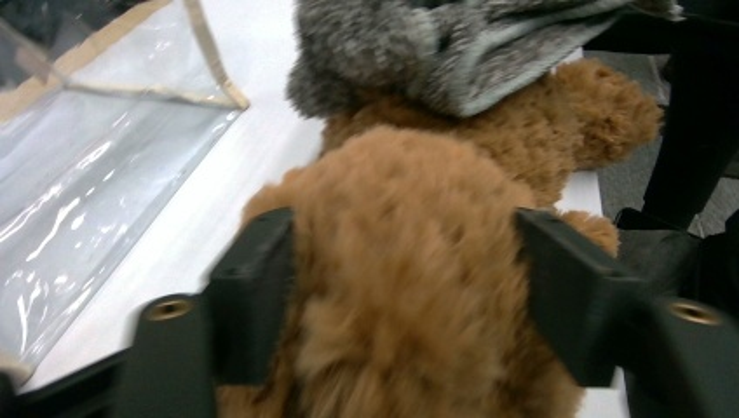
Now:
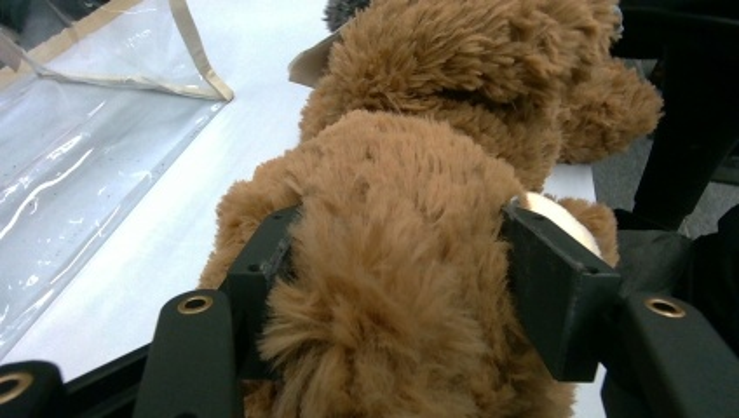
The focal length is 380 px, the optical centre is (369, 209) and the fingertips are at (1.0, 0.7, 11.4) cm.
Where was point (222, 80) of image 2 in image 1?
[238, 90]
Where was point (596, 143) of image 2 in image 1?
[600, 155]
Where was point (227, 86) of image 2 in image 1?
[243, 95]
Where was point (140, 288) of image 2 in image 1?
[167, 290]
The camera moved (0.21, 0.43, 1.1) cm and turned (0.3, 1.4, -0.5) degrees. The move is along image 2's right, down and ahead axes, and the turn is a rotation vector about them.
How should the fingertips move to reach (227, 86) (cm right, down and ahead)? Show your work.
In image 1: (243, 95)
Lens distortion: small
Without the rotation = (243, 95) rotated by (-0.3, -1.4, 0.5) degrees = (234, 95)
Disparity in y = 95 - 86 = 9 px, too small to triangulate
Depth by eye ≈ 31.8 cm
Right of the camera ≈ -12.0 cm
Down from the camera ≈ -10.4 cm
Offset = (right, down, depth) - fingertips = (-12.0, -10.4, 31.8) - (1.0, 0.7, 11.4) = (-13.0, -11.1, 20.4) cm
Between the fingers? no
